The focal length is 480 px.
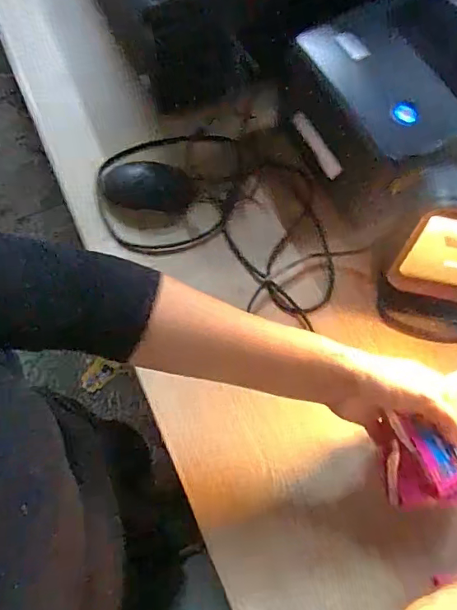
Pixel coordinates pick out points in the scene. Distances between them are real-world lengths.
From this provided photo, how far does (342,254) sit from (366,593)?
1.099 ft

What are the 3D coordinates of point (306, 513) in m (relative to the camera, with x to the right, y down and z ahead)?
(0.078, 0.205, 0.517)

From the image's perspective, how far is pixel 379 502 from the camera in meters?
0.51

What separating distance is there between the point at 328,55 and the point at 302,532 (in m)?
0.49

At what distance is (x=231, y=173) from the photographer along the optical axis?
600 mm

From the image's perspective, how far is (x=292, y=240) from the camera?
0.58m

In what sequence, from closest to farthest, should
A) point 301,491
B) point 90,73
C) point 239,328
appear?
point 239,328
point 301,491
point 90,73

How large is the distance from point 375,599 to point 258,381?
0.764ft

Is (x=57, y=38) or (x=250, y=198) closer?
(x=250, y=198)

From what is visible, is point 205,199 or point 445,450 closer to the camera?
point 445,450

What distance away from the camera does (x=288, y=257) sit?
57.4 cm

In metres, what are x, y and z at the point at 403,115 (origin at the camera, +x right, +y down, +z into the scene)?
(0.176, -0.191, 0.465)

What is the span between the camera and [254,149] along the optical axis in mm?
604

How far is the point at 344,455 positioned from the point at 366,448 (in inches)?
0.90

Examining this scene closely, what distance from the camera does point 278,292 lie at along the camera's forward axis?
56.8cm

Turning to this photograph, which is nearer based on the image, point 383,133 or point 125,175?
point 383,133

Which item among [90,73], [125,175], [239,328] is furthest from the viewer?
[90,73]

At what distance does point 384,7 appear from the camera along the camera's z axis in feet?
1.58

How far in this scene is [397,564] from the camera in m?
0.49

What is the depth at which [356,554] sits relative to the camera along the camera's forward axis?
1.632ft

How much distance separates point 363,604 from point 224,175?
1.540ft

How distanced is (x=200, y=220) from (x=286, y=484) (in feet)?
1.01

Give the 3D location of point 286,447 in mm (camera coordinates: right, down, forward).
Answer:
(61, 145, 533)
